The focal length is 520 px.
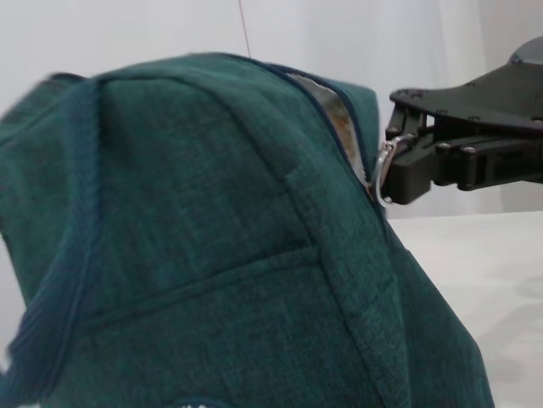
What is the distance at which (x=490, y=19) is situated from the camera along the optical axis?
1.298m

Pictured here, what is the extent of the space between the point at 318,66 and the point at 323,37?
4.5 cm

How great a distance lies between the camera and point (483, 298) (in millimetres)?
534

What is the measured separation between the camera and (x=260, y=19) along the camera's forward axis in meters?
0.603

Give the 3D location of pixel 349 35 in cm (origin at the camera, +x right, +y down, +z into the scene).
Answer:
(12.2, -25.0, 76.0)

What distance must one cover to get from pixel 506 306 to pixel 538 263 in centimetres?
12.7

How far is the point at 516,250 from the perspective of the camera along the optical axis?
25.87 inches

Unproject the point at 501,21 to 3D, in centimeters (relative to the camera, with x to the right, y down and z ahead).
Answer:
(57.9, -45.5, 128.6)

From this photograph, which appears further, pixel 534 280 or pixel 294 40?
pixel 294 40

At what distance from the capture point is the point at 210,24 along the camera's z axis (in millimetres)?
540

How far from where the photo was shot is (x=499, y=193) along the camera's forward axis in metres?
1.347

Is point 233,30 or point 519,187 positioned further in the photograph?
point 519,187

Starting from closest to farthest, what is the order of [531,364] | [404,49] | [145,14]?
[531,364], [145,14], [404,49]

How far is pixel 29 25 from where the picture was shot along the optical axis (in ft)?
1.278

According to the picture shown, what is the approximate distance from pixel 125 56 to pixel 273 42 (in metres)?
0.219

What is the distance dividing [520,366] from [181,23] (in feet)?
1.390

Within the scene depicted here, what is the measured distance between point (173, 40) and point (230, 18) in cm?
9.2

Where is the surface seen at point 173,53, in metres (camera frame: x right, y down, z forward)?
(-0.088, -0.146, 0.496)

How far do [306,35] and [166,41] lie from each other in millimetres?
244

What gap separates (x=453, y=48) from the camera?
110.6cm

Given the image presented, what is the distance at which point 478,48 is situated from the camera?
4.116 ft

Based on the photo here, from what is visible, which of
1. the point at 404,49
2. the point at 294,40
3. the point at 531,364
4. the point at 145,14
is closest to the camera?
the point at 531,364

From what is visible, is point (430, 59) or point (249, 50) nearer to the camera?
point (249, 50)
